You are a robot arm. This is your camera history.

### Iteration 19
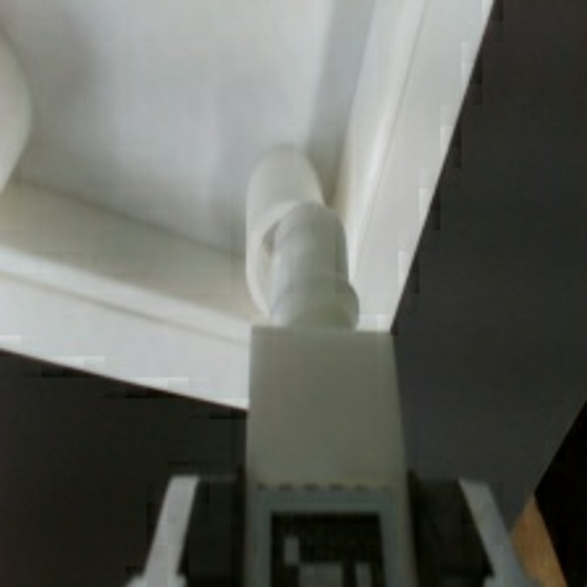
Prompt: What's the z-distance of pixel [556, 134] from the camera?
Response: 179 millimetres.

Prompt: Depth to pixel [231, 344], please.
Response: 171 millimetres.

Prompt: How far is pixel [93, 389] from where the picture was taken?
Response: 204 millimetres.

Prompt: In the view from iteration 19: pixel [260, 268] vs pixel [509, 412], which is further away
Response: Pixel [509, 412].


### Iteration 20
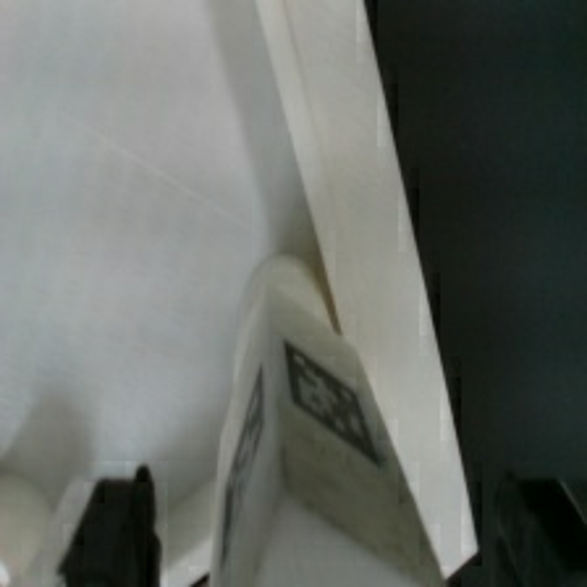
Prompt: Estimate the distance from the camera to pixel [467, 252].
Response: 155 millimetres.

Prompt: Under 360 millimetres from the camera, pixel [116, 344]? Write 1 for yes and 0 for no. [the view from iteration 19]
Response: 1

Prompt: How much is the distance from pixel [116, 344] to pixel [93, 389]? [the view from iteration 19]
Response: 51 millimetres.


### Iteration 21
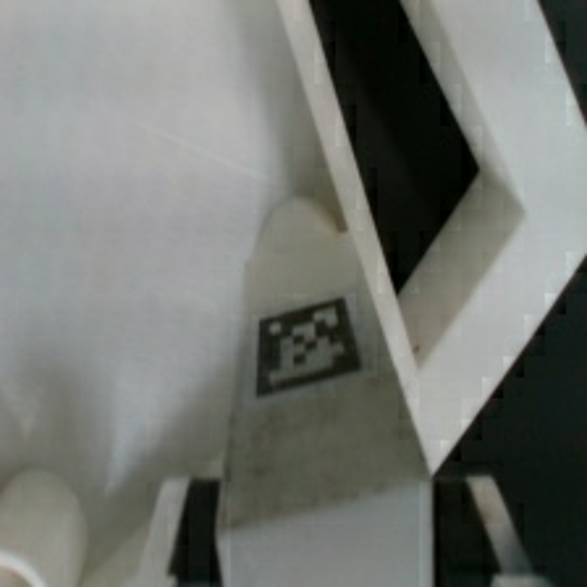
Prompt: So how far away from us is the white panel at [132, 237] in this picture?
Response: 124 millimetres.

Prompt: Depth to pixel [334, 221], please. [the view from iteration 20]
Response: 123 millimetres.

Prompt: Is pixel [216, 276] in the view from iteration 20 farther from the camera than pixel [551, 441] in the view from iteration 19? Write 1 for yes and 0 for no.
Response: 0

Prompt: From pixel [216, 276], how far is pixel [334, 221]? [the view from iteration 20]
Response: 48 millimetres.

